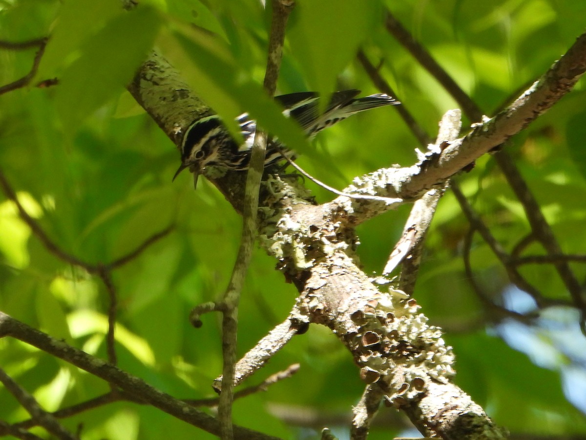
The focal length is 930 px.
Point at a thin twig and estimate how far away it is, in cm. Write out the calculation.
Location: (427, 208)
Edge pixels: (404, 290), (453, 111)
Span in the image = √((453 − 404)² + (290 − 111)²) = 186 px
Real span ≈ 8.9 cm
Depth = focal length × real span ÷ span in the image = 930 × 8.9 ÷ 186 = 44.5 cm
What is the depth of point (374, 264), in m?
0.62
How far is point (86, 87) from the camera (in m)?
0.28
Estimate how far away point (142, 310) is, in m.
0.53
